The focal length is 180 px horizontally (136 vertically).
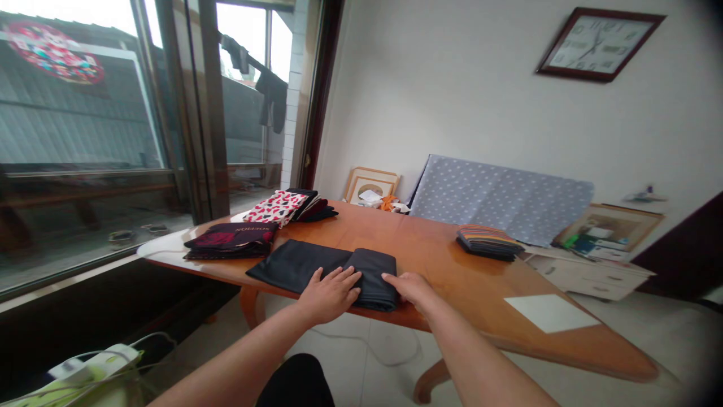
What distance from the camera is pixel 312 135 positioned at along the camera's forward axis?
4.714 feet

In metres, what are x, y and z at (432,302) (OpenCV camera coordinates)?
(0.120, 0.217, 0.315)

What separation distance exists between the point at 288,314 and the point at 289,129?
1.639 metres

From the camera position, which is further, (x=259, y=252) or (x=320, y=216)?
(x=320, y=216)

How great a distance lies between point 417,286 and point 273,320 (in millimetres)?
252

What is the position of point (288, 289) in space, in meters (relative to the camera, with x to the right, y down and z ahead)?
(-0.160, 0.229, 0.387)

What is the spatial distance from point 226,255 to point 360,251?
1.126ft

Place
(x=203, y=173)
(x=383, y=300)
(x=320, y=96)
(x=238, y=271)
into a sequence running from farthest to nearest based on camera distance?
(x=320, y=96) > (x=203, y=173) > (x=238, y=271) > (x=383, y=300)

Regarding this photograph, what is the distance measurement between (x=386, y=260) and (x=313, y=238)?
27.1 cm

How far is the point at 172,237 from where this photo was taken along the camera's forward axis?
0.560 metres

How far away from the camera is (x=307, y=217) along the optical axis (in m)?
0.779

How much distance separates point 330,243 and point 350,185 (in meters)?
1.308

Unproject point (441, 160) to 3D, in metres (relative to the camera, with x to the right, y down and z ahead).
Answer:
(0.627, -0.506, 1.435)

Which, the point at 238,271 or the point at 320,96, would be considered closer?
the point at 238,271

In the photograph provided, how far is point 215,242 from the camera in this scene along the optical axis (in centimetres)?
47.1

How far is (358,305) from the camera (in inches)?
14.70

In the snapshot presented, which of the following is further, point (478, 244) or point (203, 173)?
point (203, 173)

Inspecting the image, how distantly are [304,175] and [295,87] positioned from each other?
2.726 ft

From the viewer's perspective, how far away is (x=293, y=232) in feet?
2.156

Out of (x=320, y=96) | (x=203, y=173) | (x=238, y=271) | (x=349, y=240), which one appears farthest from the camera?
(x=320, y=96)

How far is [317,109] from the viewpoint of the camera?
1.342 meters

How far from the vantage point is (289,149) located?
155.6 cm

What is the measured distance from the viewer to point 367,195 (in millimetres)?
1728
